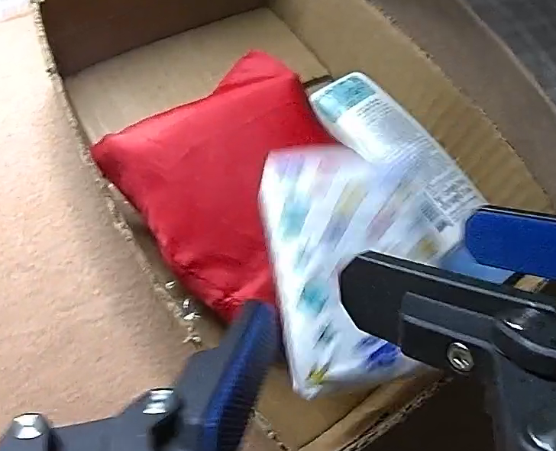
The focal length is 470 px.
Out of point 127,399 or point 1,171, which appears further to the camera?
point 1,171

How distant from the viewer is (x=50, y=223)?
22.5 centimetres

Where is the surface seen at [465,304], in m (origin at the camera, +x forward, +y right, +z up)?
(0.085, 0.035, -0.016)

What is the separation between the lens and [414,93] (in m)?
0.243

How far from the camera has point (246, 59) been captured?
23.0cm

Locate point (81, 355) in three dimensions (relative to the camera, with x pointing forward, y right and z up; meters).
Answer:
(0.201, -0.094, -0.061)

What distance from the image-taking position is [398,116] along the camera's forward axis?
238 millimetres

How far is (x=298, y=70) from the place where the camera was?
28.4 centimetres

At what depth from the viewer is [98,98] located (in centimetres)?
25.4

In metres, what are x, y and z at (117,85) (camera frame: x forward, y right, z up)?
(0.260, -0.098, 0.079)

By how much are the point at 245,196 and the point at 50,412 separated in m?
0.136

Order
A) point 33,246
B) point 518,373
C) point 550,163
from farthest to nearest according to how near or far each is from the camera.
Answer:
point 550,163 > point 33,246 > point 518,373

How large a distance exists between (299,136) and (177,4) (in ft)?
0.454

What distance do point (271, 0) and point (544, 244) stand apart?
257 mm

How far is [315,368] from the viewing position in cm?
15.6

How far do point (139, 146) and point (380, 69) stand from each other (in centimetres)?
14.4

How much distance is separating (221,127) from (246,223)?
4.3cm

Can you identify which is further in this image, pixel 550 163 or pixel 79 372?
pixel 550 163

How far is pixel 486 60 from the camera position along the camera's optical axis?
0.330 metres

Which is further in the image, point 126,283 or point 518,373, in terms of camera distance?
point 126,283

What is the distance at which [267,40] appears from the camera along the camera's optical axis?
292mm

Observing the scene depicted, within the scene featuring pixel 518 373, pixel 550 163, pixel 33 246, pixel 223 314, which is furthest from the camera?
pixel 550 163

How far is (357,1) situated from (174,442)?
24.6 cm
